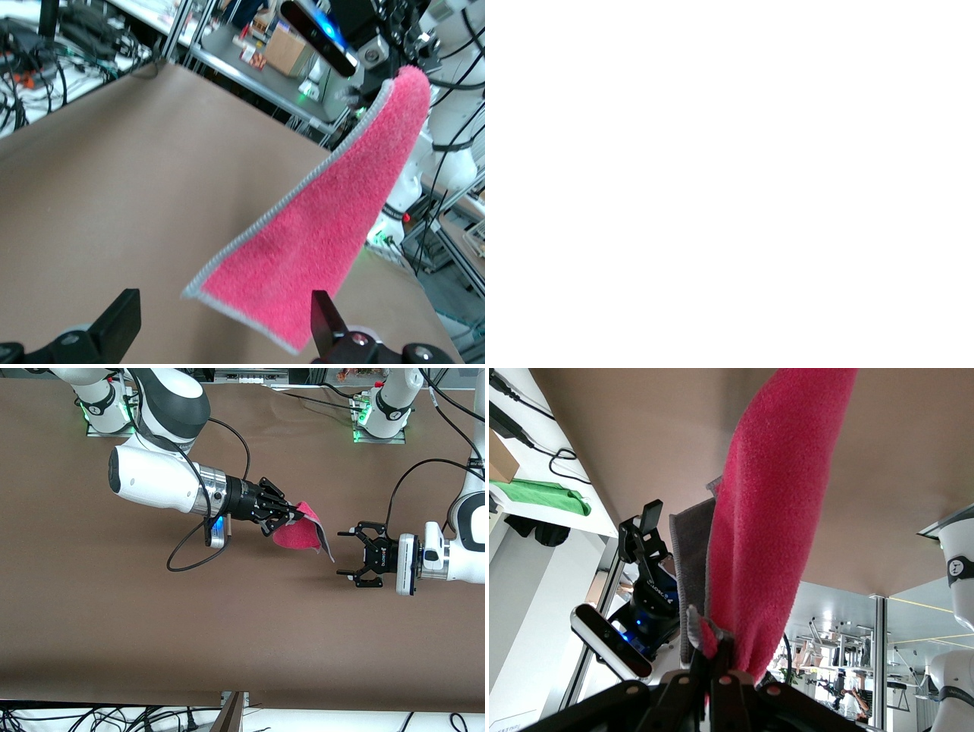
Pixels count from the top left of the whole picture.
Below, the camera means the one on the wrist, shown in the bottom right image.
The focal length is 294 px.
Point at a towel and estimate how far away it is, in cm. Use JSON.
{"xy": [777, 519], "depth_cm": 16.0}
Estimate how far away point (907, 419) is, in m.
0.48
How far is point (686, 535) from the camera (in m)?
0.21
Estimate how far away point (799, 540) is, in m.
0.16
